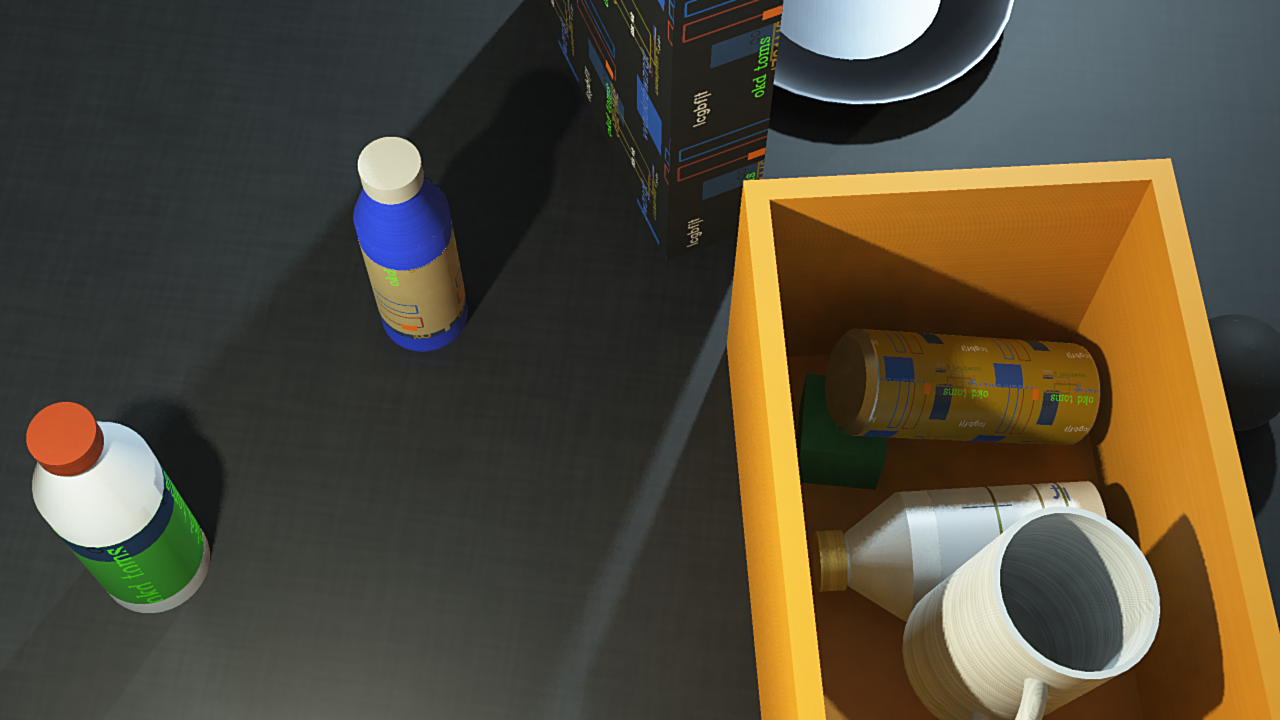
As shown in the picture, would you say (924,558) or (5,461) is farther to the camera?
(5,461)

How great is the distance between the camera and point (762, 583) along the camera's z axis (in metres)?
0.824

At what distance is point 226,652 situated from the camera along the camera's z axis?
88.5cm

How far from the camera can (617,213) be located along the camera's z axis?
99.9 centimetres

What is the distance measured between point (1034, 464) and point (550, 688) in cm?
28.2

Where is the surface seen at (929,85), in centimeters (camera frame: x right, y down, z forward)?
(16.8, -16.0, 101.5)

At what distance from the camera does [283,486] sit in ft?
3.034

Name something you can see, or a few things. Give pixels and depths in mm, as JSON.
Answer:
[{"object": "can", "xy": [961, 388], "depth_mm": 855}]

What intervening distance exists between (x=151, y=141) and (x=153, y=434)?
7.41 inches

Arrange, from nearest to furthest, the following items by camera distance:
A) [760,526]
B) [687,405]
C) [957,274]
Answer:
1. [760,526]
2. [957,274]
3. [687,405]

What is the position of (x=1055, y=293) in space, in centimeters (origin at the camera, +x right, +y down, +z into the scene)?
(21.6, -3.5, 90.7)

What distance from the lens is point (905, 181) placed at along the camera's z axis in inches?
31.85

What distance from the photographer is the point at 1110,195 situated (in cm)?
82.0

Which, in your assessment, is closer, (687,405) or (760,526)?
(760,526)

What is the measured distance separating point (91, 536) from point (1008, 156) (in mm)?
551

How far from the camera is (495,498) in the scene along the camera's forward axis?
922 millimetres

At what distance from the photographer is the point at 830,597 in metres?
0.895

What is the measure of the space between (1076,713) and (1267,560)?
13.6cm
